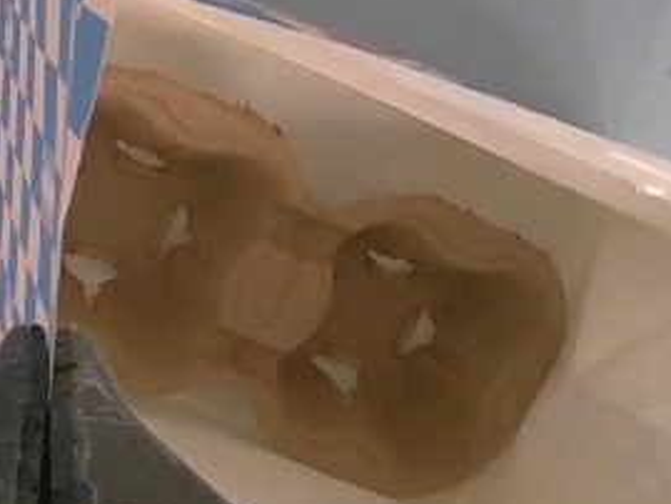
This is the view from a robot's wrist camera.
camera to the point at [627, 51] distance pls
A: 24 cm B: 47 cm
B
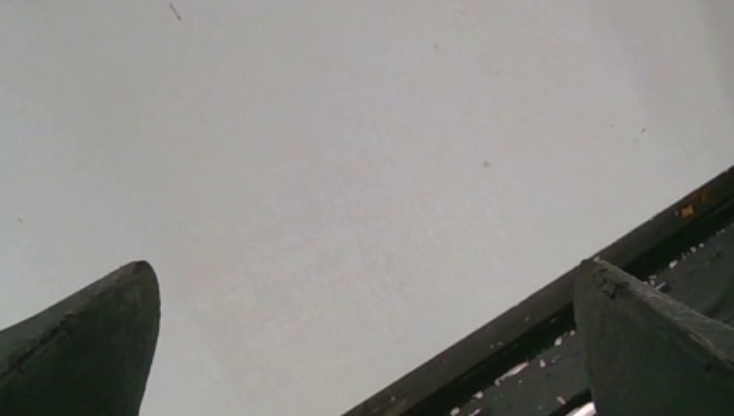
camera to the point at [0, 189] distance pls
A: 63 cm B: 118 cm C: 18 cm D: 34 cm
D
